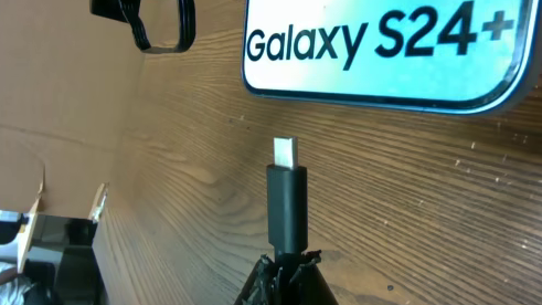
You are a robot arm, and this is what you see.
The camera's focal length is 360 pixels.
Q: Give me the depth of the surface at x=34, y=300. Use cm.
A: 221.0 cm
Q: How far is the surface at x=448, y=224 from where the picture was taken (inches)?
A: 6.5 in
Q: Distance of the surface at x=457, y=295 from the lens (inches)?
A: 6.1 in
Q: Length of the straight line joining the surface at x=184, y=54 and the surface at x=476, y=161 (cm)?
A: 46.4 cm
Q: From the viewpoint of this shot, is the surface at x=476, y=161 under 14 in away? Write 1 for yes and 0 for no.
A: 1
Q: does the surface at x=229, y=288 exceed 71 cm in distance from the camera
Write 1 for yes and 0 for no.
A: 0
